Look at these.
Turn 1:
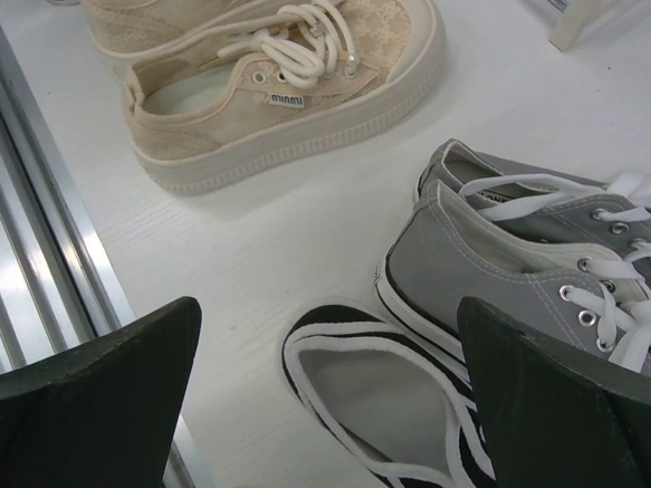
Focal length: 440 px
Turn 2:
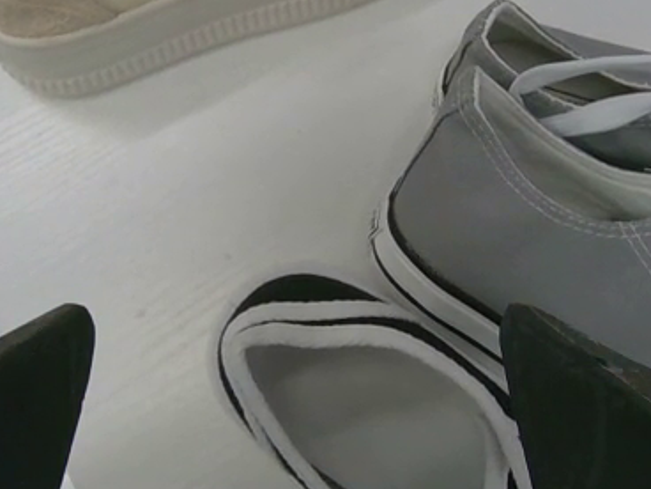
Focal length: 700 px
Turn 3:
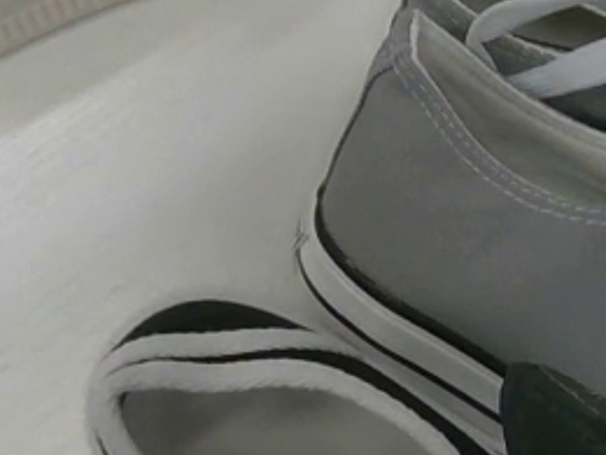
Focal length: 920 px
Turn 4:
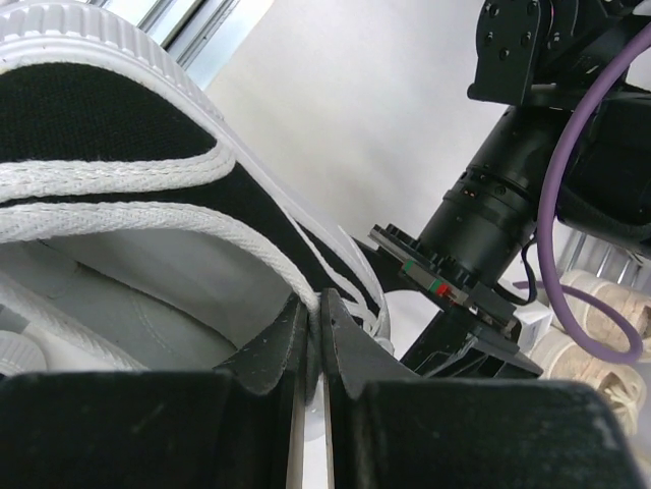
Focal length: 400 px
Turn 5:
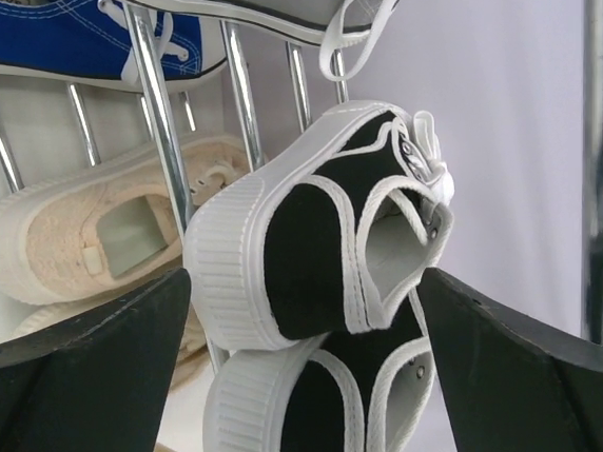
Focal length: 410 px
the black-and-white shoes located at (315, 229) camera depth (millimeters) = 169
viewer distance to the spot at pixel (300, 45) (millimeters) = 253
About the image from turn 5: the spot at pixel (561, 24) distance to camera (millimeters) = 279
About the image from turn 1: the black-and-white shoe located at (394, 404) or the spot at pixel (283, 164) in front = black-and-white shoe located at (394, 404)
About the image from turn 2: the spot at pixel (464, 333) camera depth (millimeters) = 251
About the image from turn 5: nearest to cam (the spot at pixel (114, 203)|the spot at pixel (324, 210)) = spot at pixel (324, 210)
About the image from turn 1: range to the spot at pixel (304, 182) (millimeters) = 337
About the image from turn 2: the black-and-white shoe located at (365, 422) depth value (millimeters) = 284
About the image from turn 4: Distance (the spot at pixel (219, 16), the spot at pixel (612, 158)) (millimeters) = 281
